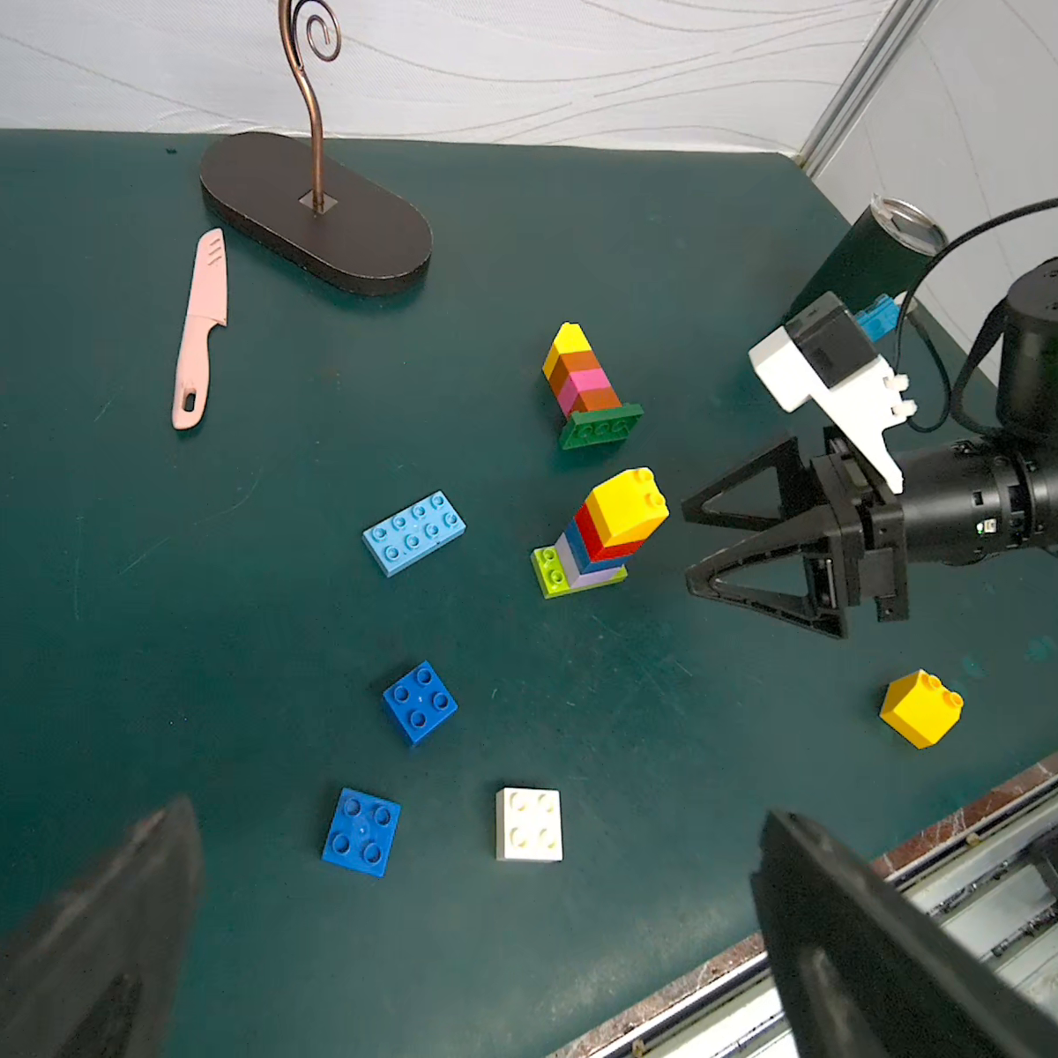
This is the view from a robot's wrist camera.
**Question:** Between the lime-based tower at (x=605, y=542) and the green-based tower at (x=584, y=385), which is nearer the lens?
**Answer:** The closer one is the lime-based tower.

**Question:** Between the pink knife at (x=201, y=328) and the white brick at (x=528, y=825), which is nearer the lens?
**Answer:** The closer one is the white brick.

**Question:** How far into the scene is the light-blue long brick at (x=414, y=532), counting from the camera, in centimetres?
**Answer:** The depth is 39.5 centimetres.

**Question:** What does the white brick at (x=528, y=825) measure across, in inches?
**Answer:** It measures about 1.4 inches.

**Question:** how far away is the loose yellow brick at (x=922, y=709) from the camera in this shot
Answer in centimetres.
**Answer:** Roughly 39.7 centimetres.

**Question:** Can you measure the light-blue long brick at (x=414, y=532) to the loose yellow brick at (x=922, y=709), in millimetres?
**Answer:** Approximately 359 millimetres.

